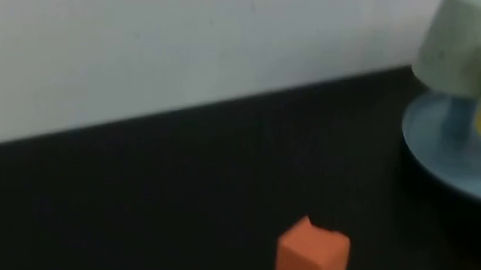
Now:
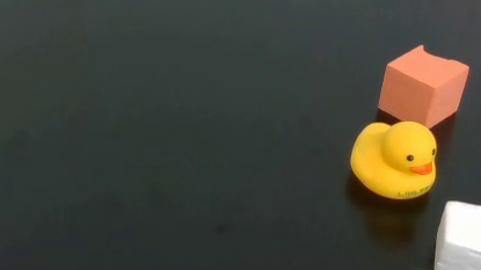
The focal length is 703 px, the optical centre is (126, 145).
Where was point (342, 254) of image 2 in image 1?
out of view
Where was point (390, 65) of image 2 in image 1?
[281, 243]
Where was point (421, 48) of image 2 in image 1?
[307, 220]
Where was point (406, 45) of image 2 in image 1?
[295, 204]
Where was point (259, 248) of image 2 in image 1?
out of view
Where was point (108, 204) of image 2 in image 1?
out of view
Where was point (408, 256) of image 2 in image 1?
out of view
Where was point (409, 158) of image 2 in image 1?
out of view
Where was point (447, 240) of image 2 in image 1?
out of view
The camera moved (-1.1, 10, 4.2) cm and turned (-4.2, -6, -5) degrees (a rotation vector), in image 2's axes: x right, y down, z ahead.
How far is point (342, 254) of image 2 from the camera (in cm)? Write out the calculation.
Match in image 1: out of view, so can't triangulate
Depth by eye ≈ 39.7 cm
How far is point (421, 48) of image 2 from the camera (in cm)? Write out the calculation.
Match in image 1: (307, 220)
Lens distortion: small
Without the rotation = (307, 220) rotated by (4.2, 6, 5) degrees = (381, 189)
Shift in y = 189 - 48 = 141 px
Pixels from centre = 189 - 145 = 44 px
Depth = (focal length * move down - pixels from centre * move ahead) / shift = (703 * 10 - 44 * 4.2) / 141 = (7030 - 184.8) / 141 = 6845.2 / 141 = 48.5 cm
